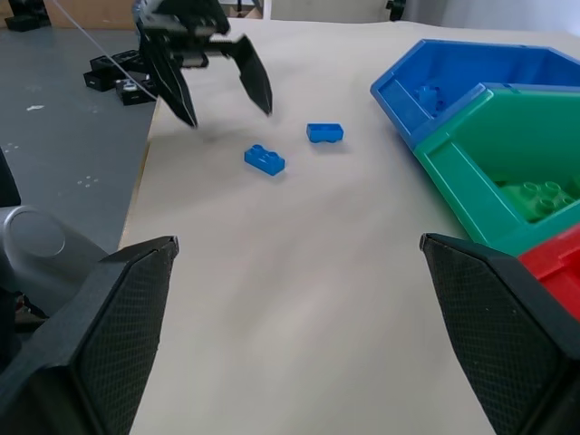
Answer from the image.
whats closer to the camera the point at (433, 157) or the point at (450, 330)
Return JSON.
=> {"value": "point at (450, 330)"}
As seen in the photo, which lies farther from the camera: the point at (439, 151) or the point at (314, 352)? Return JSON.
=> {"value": "point at (439, 151)"}
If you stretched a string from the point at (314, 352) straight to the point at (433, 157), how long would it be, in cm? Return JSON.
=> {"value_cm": 16.4}
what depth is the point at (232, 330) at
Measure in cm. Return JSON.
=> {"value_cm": 17.5}
